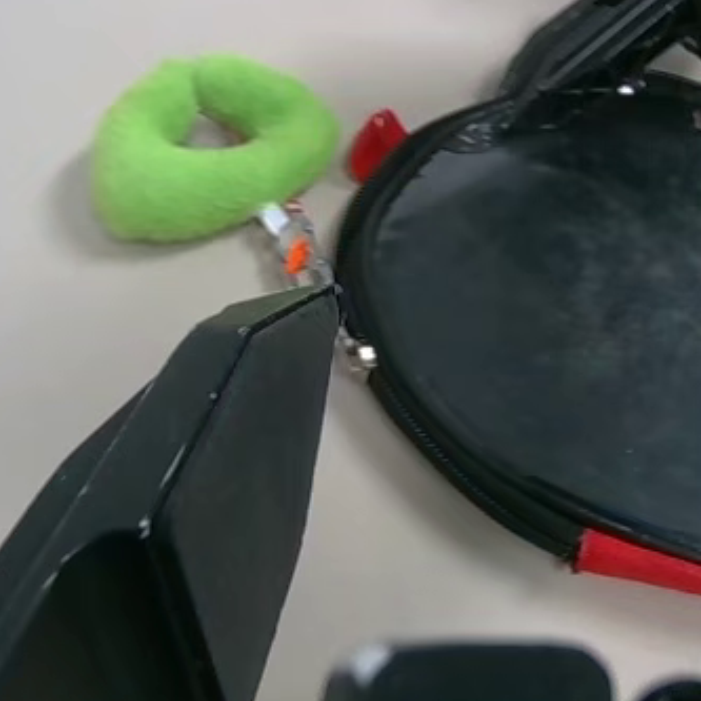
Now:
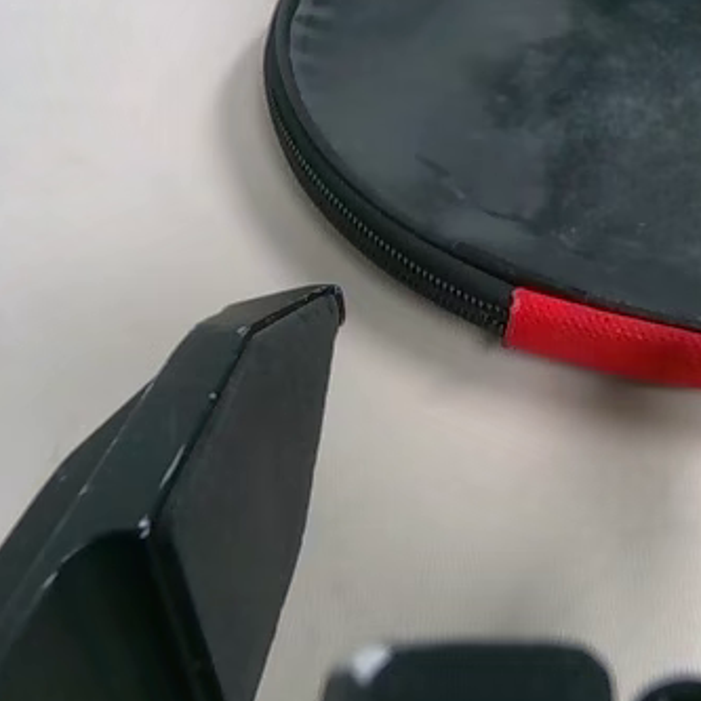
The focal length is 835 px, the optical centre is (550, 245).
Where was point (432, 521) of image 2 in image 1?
hidden
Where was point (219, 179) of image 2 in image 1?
hidden
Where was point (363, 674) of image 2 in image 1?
on the gripper
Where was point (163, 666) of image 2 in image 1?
on the gripper
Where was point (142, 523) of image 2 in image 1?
on the gripper
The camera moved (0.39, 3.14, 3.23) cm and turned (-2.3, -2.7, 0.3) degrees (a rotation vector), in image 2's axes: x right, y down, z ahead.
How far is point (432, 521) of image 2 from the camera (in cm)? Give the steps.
In image 1: hidden, so can't triangulate
Estimated depth ≈ 14.8 cm
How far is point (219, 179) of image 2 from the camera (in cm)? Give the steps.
In image 1: hidden, so can't triangulate
Estimated depth ≈ 19.4 cm
